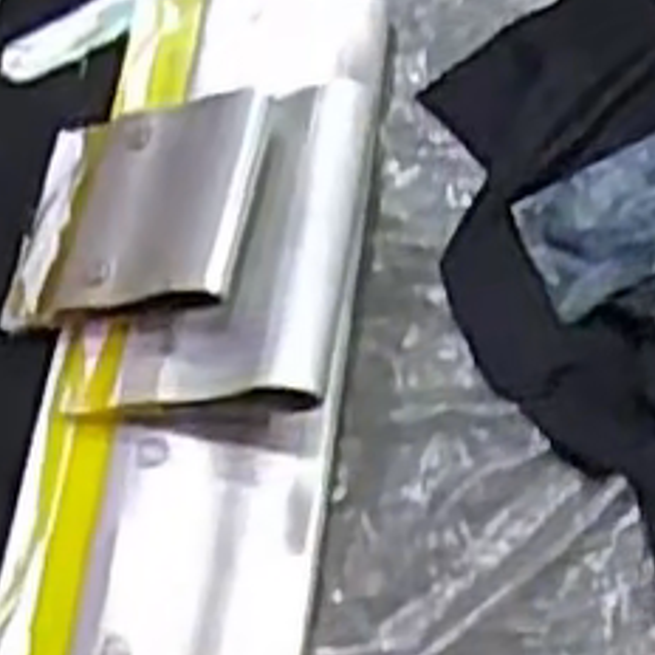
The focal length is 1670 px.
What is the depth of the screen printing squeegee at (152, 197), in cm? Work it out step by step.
Endpoints: (3, 327), (268, 101)
True size ≈ 15.5 cm
Size in the image = sqrt((268 - 3)^2 + (327 - 101)^2) = 348 px
Depth = focal length * true size / size in the image = 1670 * 15.5 / 348 = 74.4 cm
